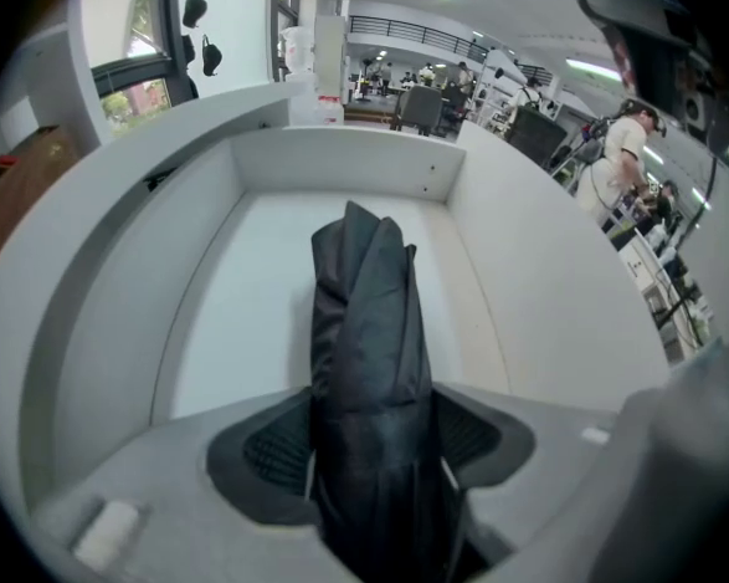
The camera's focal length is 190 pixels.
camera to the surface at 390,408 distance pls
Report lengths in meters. 0.066 m
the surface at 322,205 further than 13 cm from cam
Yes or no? yes
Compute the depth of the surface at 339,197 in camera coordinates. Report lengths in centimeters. 22.2 cm
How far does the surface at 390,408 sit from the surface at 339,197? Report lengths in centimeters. 23.1 cm
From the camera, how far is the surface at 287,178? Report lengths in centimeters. 21.2 cm
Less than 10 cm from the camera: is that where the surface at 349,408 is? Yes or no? yes
